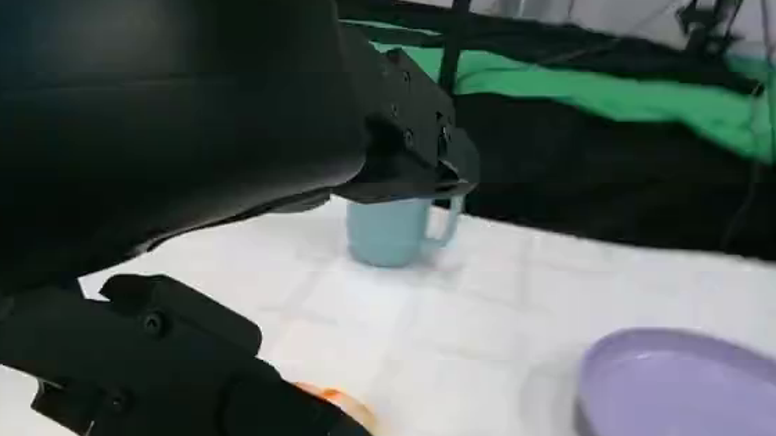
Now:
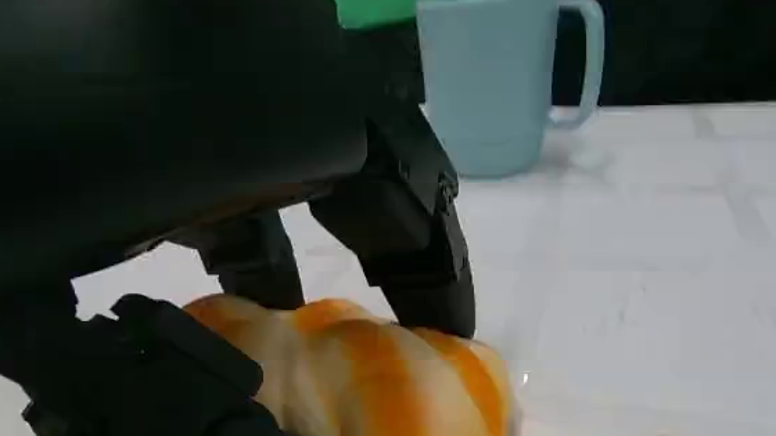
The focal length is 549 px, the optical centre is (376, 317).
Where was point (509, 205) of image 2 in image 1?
[390, 292]
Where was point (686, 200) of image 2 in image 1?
[492, 308]
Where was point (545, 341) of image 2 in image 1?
[396, 388]
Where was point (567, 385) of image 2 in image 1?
[403, 414]
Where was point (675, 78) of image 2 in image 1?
[524, 189]
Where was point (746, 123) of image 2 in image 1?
[544, 254]
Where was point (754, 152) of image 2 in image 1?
[540, 280]
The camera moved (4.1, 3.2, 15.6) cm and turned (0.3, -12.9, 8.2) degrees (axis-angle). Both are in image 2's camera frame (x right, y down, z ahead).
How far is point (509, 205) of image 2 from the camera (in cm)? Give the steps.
Same point in image 1: (390, 292)
Lens distortion: small
Without the rotation = (390, 292) rotated by (-0.3, 12.9, -8.2) degrees = (512, 283)
Disparity in y = 283 - 205 = 78 px
Pixels from centre = 283 - 317 = -34 px
Depth = (focal length * move down - pixels from centre * move ahead) / disparity = (549 * 3.2 - (-34) * 15.6) / 78 = (1756.8 - (-530.4)) / 78 = 2287.2 / 78 = 29.3 cm
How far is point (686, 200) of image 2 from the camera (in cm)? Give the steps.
Same point in image 1: (492, 308)
Lens distortion: small
Without the rotation = (492, 308) rotated by (-0.3, 12.9, -8.2) degrees = (627, 283)
Disparity in y = 283 - 200 = 83 px
Pixels from centre = 283 - 317 = -34 px
Depth = (focal length * move down - pixels from centre * move ahead) / disparity = (549 * 3.2 - (-34) * 15.6) / 83 = (1756.8 - (-530.4)) / 83 = 2287.2 / 83 = 27.6 cm
